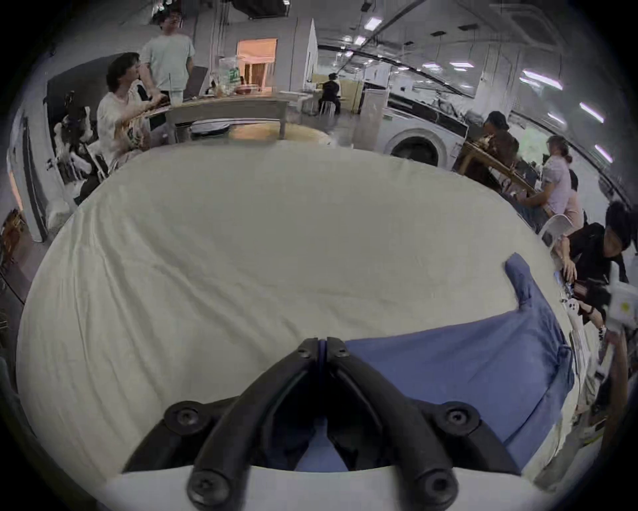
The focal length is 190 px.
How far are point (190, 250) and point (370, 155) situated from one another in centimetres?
65.8

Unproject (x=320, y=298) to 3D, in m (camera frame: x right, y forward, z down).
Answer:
(0.002, 0.214, 0.049)

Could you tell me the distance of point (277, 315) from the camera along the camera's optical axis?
0.637ft

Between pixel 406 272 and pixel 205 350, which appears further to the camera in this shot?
pixel 406 272

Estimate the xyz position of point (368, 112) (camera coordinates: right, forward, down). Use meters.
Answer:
(0.310, 0.956, -0.913)

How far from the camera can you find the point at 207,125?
2302 mm

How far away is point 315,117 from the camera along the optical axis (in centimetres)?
420.1

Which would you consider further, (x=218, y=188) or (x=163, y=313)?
(x=218, y=188)

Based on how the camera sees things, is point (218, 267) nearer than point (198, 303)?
No

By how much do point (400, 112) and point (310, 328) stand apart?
1.124 meters

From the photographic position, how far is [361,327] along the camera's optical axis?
7.69 inches

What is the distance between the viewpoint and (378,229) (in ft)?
1.036

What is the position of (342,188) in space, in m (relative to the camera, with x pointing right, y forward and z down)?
(0.051, 0.402, -0.151)

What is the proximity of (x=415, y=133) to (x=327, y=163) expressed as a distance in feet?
2.558

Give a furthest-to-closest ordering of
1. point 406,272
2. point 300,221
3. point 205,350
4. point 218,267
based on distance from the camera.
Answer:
1. point 300,221
2. point 406,272
3. point 218,267
4. point 205,350

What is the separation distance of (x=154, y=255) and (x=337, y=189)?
1.198ft

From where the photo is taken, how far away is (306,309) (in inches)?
7.96

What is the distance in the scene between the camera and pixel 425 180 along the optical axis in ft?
1.830

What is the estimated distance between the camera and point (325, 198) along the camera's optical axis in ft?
1.180

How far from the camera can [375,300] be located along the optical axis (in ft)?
0.722

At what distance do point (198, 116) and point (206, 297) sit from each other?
99.2cm

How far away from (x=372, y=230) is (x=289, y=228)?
0.139 meters

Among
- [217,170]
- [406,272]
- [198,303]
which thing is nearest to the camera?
[198,303]
